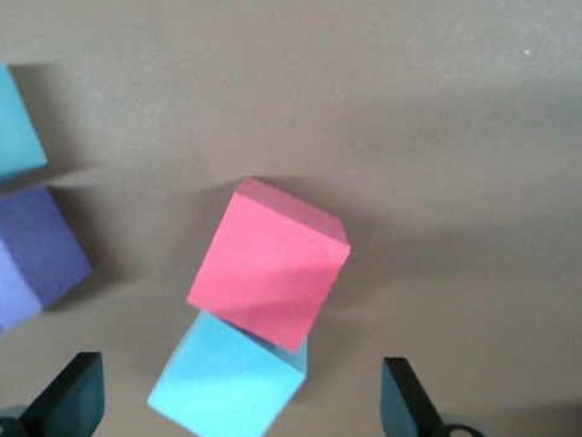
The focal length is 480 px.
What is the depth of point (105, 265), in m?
0.292
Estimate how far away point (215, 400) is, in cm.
23.7
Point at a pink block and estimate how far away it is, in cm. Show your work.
Position in the image: (278, 252)
Edge pixels: (214, 237), (328, 291)
Size in the image = sqrt((328 - 214)^2 + (291 - 237)^2) = 126 px
Physical size: about 5.9 cm
Distance from the camera = focal length * physical size / size in the image = 480 * 5.9 / 126 = 22.5 cm
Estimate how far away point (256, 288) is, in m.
0.223
